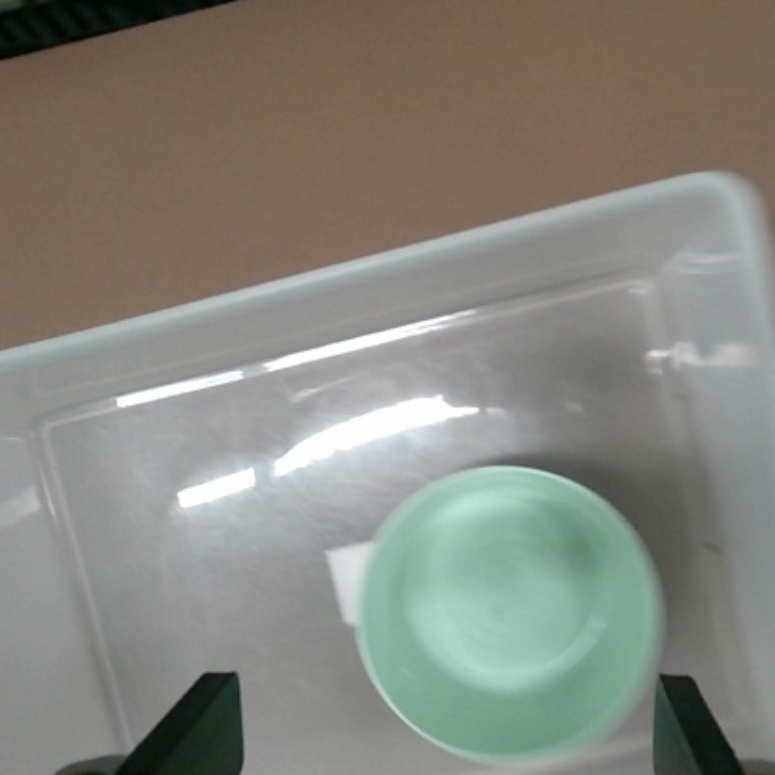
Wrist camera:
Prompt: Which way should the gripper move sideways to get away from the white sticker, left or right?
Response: right

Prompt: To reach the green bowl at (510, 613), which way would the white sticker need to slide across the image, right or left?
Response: right

